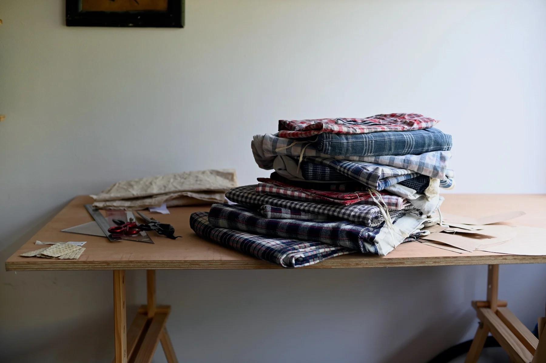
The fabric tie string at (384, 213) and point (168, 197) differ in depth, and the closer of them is the fabric tie string at (384, 213).
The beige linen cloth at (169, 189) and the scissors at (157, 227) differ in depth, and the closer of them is the scissors.
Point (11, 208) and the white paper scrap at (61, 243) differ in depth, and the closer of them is the white paper scrap at (61, 243).
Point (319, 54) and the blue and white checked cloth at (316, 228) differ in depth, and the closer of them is the blue and white checked cloth at (316, 228).
